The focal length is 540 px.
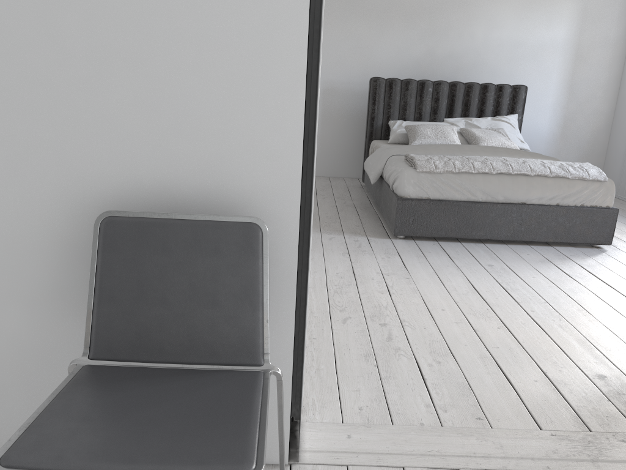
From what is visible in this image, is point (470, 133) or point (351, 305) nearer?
point (351, 305)

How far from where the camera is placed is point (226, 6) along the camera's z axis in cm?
129

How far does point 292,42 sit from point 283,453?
107 cm

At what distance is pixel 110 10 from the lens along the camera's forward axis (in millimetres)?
1284

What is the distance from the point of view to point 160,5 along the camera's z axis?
4.21 ft

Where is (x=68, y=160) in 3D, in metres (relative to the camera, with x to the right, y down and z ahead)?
(-0.62, -0.19, 1.38)

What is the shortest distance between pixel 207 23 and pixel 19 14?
44 cm

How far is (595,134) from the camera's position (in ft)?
20.9

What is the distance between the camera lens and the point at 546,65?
20.1 feet

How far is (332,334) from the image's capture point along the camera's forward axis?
252cm

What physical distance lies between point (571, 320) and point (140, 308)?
7.57 feet

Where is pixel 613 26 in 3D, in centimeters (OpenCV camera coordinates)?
(335, -230, 604)

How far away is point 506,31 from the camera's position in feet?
19.8

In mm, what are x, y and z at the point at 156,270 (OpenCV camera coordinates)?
(-379, 91, 1310)

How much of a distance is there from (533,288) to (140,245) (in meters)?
2.58

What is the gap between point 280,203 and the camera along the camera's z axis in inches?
56.0

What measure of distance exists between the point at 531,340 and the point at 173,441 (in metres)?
1.99

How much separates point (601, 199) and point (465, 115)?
2.13 m

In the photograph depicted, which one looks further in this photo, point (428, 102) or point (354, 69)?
point (354, 69)

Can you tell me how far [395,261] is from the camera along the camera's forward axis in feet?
11.6

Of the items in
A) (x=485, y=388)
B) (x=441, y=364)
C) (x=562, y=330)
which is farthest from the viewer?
(x=562, y=330)

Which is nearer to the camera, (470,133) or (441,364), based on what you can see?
(441,364)

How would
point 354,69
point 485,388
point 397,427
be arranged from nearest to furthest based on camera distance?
point 397,427
point 485,388
point 354,69
